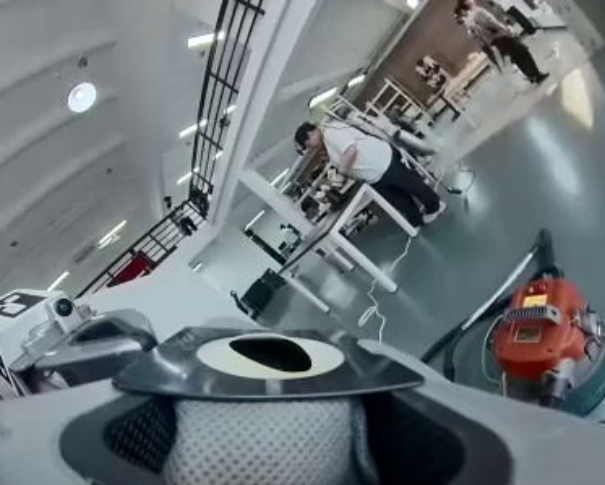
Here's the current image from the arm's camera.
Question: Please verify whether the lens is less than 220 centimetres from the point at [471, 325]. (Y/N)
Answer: Y.

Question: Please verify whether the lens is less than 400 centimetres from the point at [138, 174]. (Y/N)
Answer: N.

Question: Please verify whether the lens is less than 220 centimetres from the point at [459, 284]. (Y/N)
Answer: Y.

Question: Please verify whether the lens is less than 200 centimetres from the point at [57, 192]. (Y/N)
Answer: N.

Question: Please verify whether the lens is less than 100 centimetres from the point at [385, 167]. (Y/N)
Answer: N.

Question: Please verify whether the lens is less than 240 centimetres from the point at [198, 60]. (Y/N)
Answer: N.

